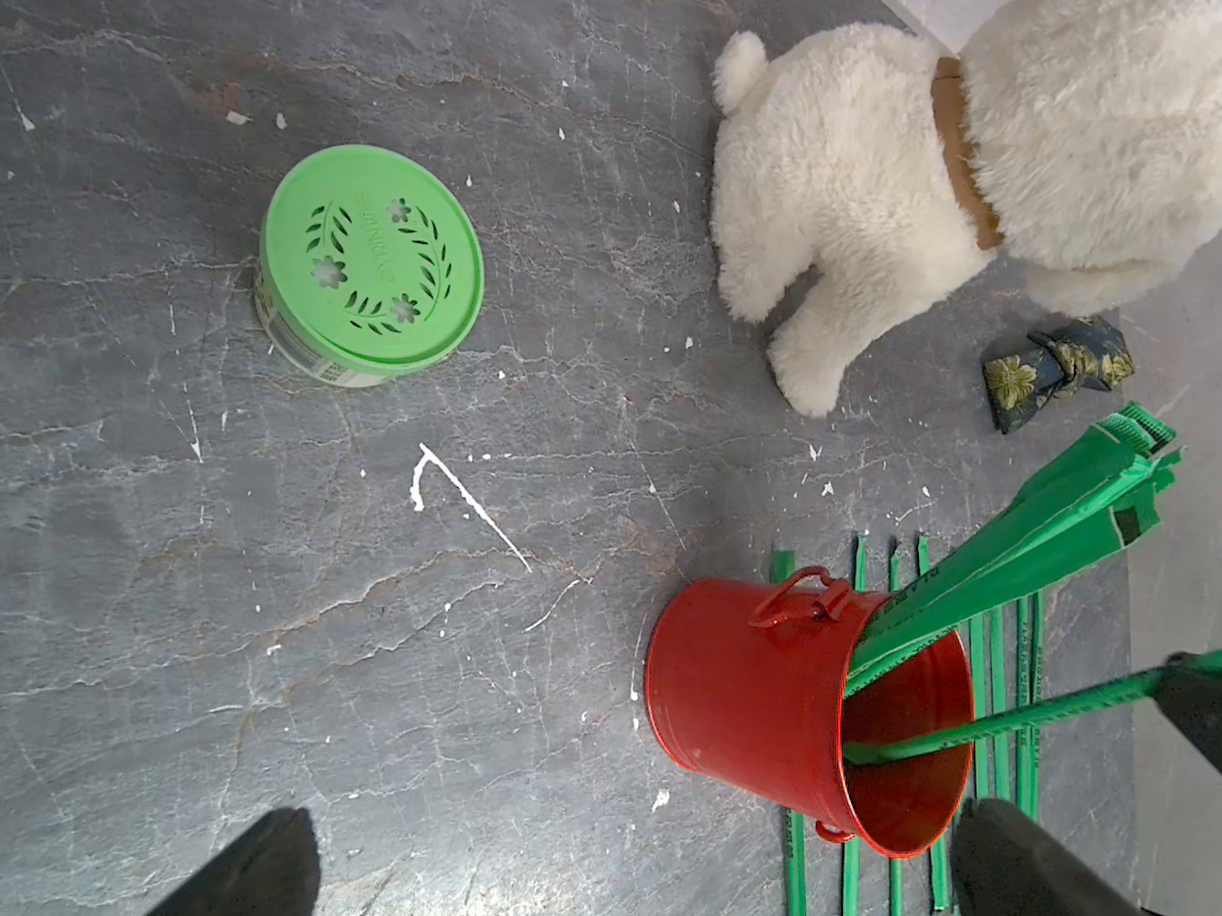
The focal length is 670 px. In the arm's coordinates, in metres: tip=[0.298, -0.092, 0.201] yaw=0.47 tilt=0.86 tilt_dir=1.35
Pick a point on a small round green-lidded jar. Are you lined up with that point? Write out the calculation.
Small round green-lidded jar: pixel (370, 244)
Going straight down, the gripper lands at: (334, 689)
Offset right in the picture ≈ -0.009 m (measured in the arm's xy plane; from this camera angle, the point appears right of the landing spot)
Offset up in the picture ≈ 0.134 m
Picture right, in the arm's axes = (cos(yaw), sin(yaw)) = (cos(0.47), sin(0.47)) = (0.892, 0.453)
Picture up, in the arm's axes = (-sin(yaw), cos(yaw)) = (-0.453, 0.892)
Move = offset right × picture right + offset up × picture up = -0.009 × (0.892, 0.453) + 0.134 × (-0.453, 0.892) = (-0.069, 0.115) m
New position = tip + move = (0.298, -0.092) + (-0.069, 0.115) = (0.229, 0.023) m
Length of the move = √((-0.069)² + 0.115²) = 0.134 m
Lined up (within 0.02 m)? 0.134 ≥ 0.02, so no
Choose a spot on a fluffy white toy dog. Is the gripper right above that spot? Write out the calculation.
Fluffy white toy dog: pixel (1083, 153)
Going straight down, the gripper lands at: (334, 689)
Offset right in the picture ≈ 0.227 m
Offset up in the picture ≈ 0.191 m
Picture right, in the arm's axes = (cos(yaw), sin(yaw)) = (cos(0.47), sin(0.47)) = (0.892, 0.453)
Picture up, in the arm's axes = (-sin(yaw), cos(yaw)) = (-0.453, 0.892)
Move = offset right × picture right + offset up × picture up = 0.227 × (0.892, 0.453) + 0.191 × (-0.453, 0.892) = (0.116, 0.273) m
New position = tip + move = (0.298, -0.092) + (0.116, 0.273) = (0.414, 0.181) m
Length of the move = √(0.116² + 0.273²) = 0.297 m
Lined up (within 0.02 m)? 0.297 ≥ 0.02, so no
